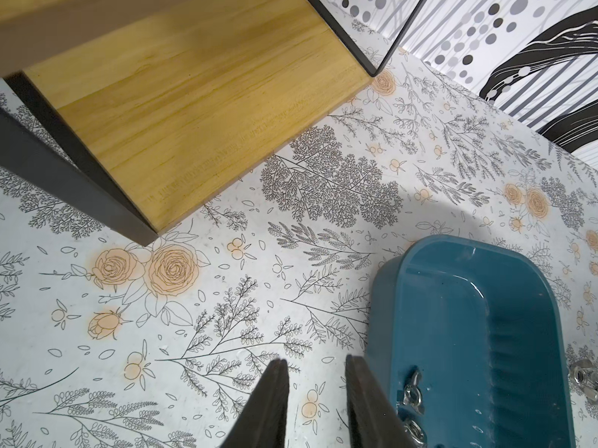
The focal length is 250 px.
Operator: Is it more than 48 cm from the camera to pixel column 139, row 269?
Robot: No
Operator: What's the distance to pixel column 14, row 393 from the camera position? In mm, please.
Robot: 173 mm
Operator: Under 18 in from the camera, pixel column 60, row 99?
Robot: Yes
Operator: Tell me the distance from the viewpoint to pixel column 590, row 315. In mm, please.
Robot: 296 mm
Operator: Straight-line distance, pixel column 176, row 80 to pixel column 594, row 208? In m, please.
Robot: 0.557 m
